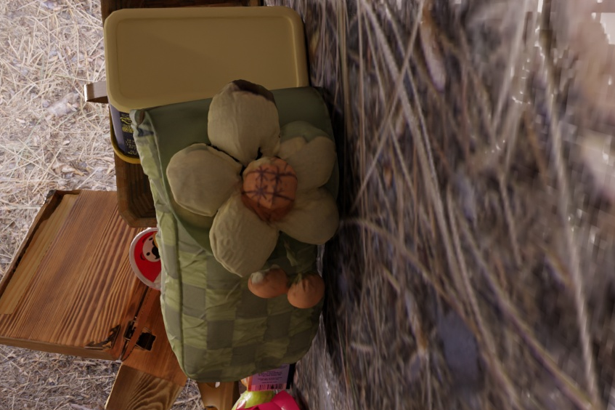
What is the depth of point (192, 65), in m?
0.43
